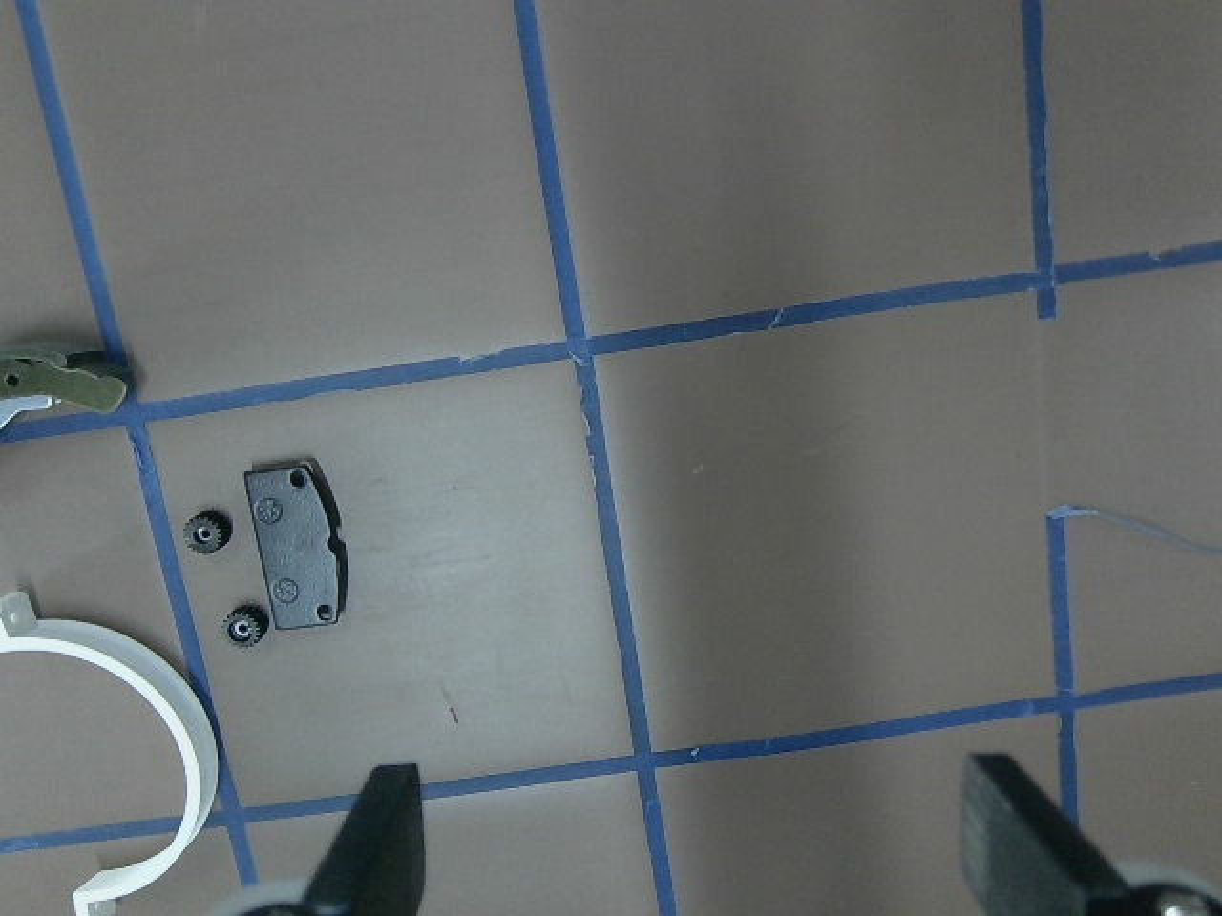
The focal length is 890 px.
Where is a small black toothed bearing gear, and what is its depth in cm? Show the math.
Position in the image: (210, 529)
Opposite edges: (184, 532), (231, 532)
Apparent size = 231 - 184 = 47 px
True size ≈ 2.4 cm
Distance from the camera = focal length · true size / apparent size = 890 · 2.4 / 47 = 45.4 cm
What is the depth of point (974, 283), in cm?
45.6
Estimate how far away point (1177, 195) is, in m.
0.447
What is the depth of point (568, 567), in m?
0.486
